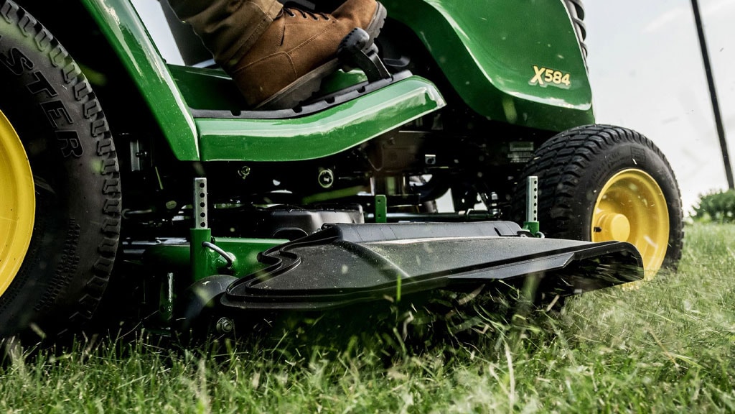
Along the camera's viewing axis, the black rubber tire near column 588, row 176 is 249.0 centimetres out.
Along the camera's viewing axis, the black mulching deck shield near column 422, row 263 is 184.3 centimetres out.
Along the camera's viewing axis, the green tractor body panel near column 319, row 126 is 214.3 centimetres out.
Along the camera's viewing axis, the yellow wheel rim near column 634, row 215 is 274.3 centimetres out.
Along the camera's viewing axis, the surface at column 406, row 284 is 176.5 centimetres out.
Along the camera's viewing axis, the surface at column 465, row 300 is 189.4 centimetres out.
